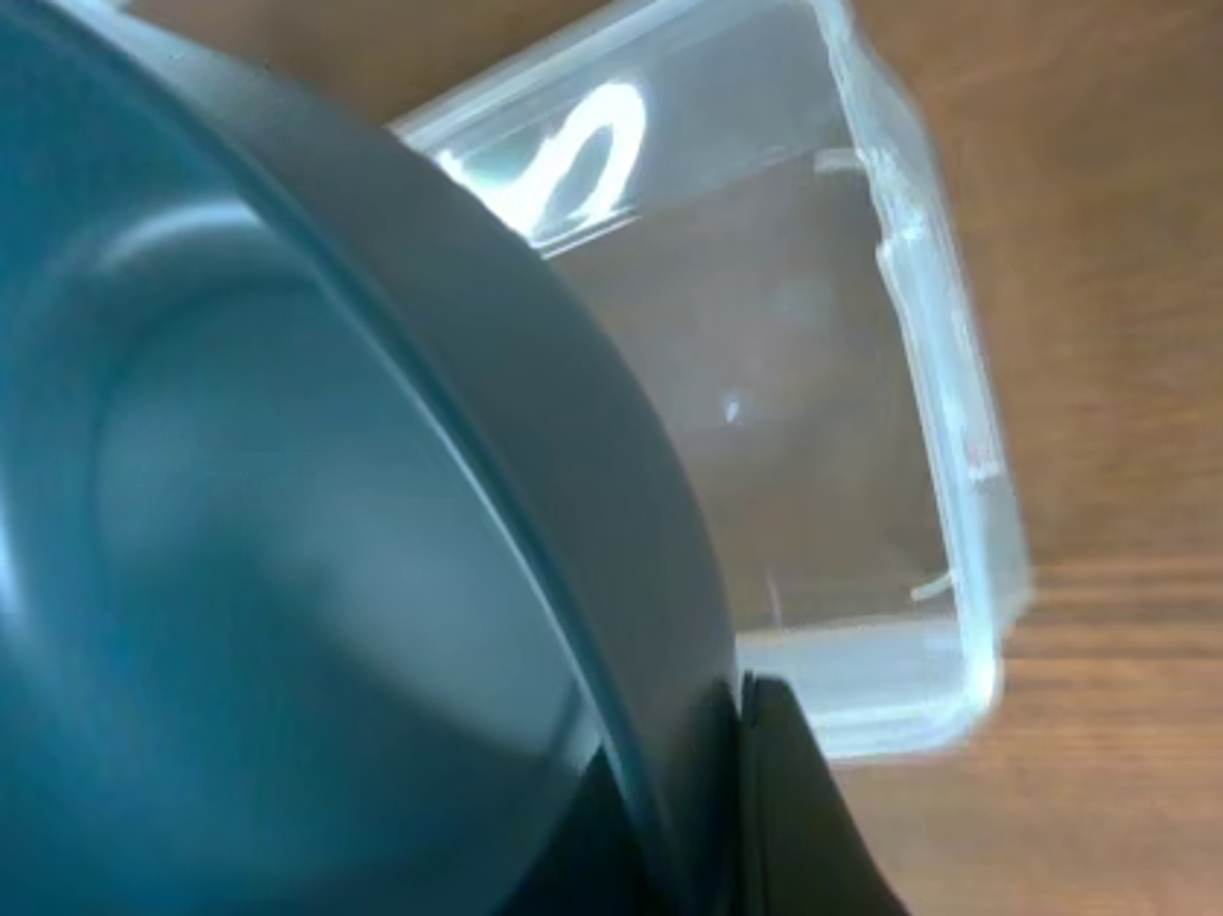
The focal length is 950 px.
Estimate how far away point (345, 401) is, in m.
0.139
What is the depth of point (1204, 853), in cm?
25.8
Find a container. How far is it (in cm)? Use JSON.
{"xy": [693, 144], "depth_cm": 33.1}
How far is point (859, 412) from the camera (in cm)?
31.1
